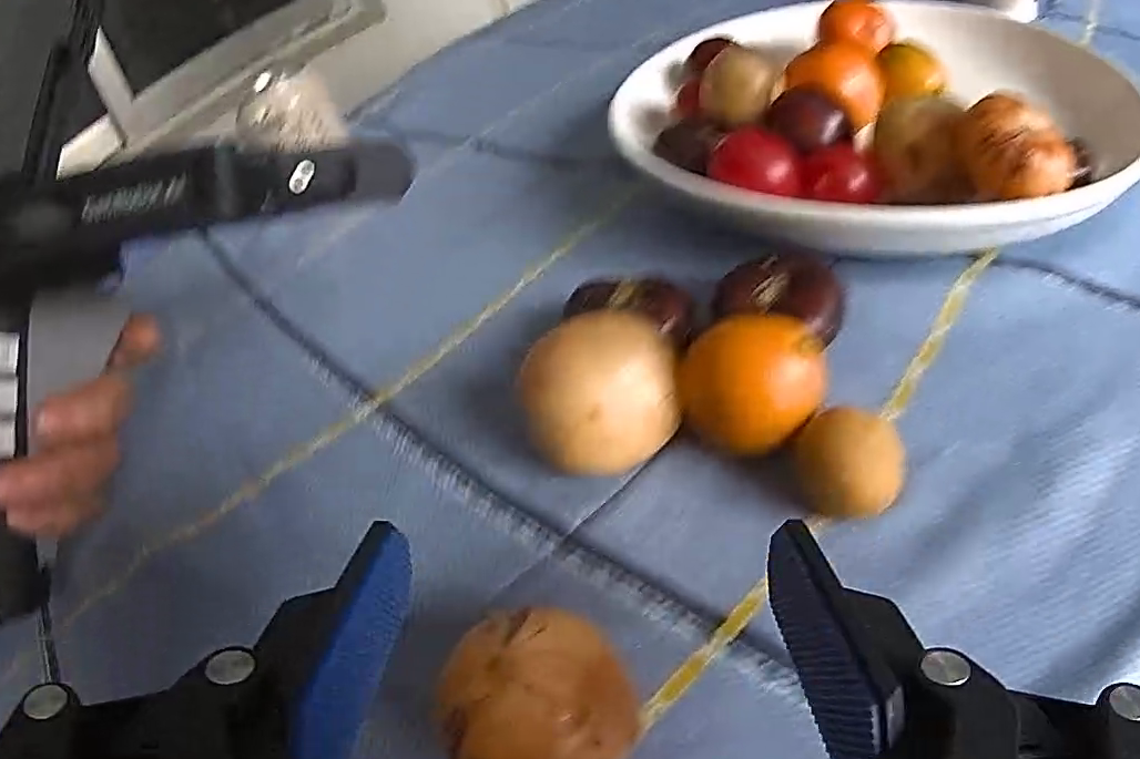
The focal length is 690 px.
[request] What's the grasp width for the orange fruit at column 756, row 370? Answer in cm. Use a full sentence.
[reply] A gripper closing on the orange fruit at column 756, row 370 needs an opening of about 4.0 cm.
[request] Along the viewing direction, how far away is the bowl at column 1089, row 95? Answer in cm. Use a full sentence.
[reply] The estimated depth of the bowl at column 1089, row 95 from the camera is 24.8 cm.
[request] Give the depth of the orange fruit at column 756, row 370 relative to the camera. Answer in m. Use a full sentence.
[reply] The orange fruit at column 756, row 370 appears at a camera distance of 0.164 m.
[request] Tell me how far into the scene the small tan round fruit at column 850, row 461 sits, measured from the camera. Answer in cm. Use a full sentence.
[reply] The small tan round fruit at column 850, row 461 appears at a camera distance of 15.3 cm.
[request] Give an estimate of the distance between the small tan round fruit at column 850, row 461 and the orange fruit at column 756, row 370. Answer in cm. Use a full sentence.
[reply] Measured point to point, the small tan round fruit at column 850, row 461 and the orange fruit at column 756, row 370 are 3.2 cm apart.
